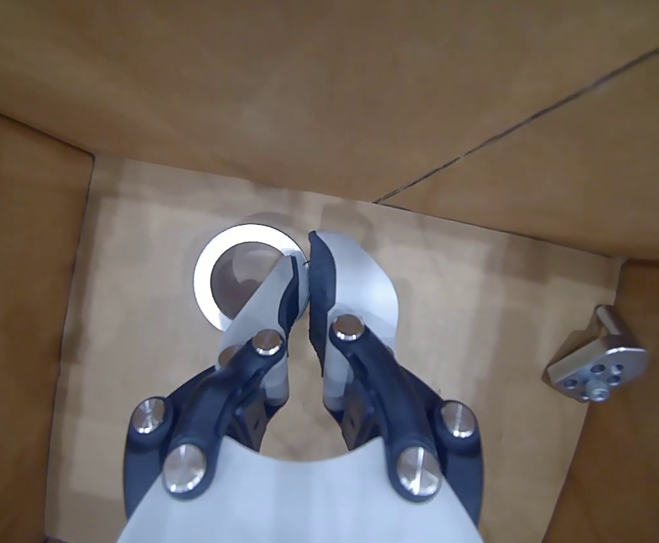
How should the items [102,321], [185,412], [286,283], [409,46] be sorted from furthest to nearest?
1. [102,321]
2. [286,283]
3. [185,412]
4. [409,46]

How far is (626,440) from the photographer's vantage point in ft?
0.506

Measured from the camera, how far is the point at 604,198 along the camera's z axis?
82 millimetres

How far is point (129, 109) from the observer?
0.073 m

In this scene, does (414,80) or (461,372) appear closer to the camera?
(414,80)

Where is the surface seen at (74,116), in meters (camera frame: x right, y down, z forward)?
(-0.078, -0.047, 0.084)

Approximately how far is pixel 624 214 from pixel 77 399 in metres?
0.240

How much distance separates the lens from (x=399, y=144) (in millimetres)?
72

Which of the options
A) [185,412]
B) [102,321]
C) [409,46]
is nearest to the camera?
[409,46]

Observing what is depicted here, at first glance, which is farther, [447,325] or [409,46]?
[447,325]

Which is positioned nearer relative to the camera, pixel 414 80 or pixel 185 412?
pixel 414 80

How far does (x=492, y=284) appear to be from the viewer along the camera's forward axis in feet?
0.538

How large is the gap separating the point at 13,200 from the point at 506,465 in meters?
0.264

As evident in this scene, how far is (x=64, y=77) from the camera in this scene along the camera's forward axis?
5.9 centimetres

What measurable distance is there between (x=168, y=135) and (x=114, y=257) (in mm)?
84

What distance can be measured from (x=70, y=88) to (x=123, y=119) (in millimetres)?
18

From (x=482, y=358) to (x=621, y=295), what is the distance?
89 mm

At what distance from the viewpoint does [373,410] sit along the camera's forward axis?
7.4cm

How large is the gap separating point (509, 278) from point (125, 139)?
18.6cm

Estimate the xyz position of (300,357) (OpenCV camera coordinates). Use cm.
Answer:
(-1.6, 4.3, 15.7)

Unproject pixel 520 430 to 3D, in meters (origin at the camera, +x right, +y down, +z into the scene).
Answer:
(0.106, 0.088, 0.175)

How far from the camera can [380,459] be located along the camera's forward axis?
0.213ft

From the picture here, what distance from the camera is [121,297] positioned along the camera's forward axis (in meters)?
0.145
